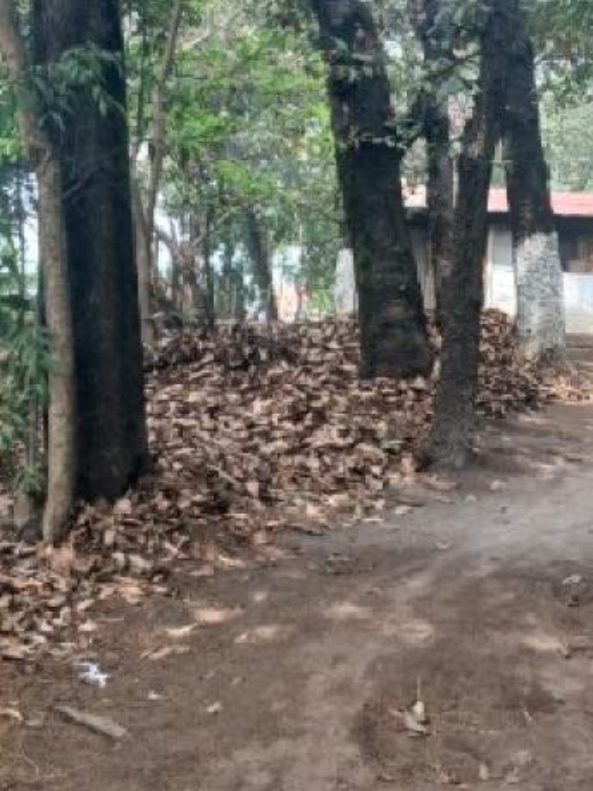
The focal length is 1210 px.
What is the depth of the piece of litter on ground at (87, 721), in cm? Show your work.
Opposite edges: (55, 708), (126, 735)
True size ≈ 30.4 cm
Size in pixels = √((126 - 55)² + (735 - 708)²) = 76 px
Depth = focal length × true size / size in pixels = 1210 × 30.4 / 76 = 484.0 cm
